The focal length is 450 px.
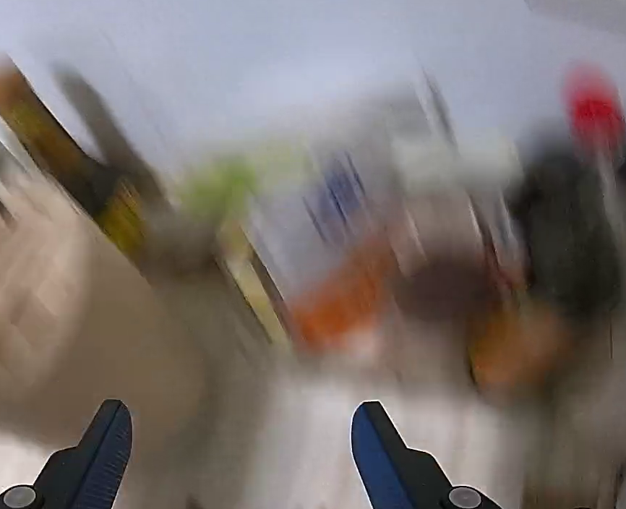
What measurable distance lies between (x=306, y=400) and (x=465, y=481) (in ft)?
0.45

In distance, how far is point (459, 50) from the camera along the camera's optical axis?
0.24 m

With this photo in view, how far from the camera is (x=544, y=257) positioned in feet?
0.76

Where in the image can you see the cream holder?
[49,310]

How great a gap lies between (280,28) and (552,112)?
7.32 inches

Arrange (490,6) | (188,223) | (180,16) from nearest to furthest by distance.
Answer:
(490,6) → (180,16) → (188,223)

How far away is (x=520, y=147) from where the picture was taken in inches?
10.76

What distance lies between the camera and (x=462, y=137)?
286 mm

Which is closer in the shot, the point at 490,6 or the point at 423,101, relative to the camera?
the point at 490,6

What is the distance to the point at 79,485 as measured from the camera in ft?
0.23

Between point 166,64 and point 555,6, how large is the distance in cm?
25.8

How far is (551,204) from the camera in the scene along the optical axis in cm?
24.3

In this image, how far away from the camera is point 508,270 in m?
0.24

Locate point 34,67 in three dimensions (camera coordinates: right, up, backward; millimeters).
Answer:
(-218, 160, -289)

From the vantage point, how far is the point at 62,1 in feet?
0.77

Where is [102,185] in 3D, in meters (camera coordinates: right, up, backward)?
(-0.170, 0.060, -0.334)

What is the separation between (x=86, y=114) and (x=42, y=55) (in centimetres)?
7.2

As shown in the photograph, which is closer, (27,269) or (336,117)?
(27,269)
